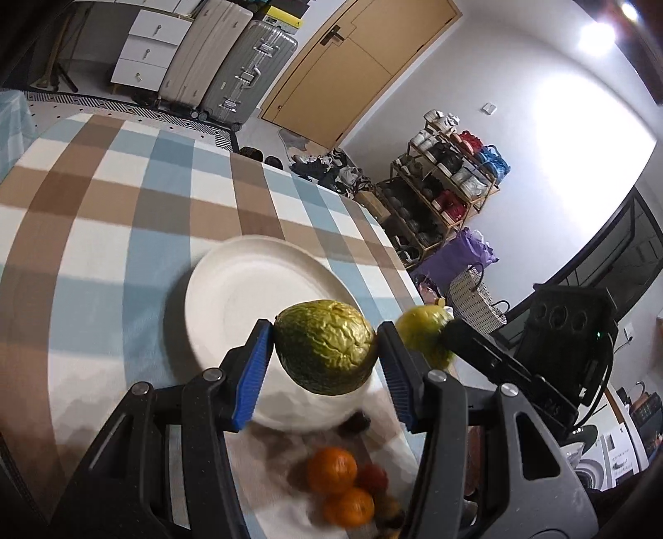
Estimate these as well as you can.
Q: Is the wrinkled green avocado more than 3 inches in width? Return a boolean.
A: false
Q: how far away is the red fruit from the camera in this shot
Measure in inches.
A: around 7.1 inches
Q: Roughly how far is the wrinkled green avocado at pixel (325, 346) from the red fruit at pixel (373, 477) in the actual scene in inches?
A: around 8.0 inches
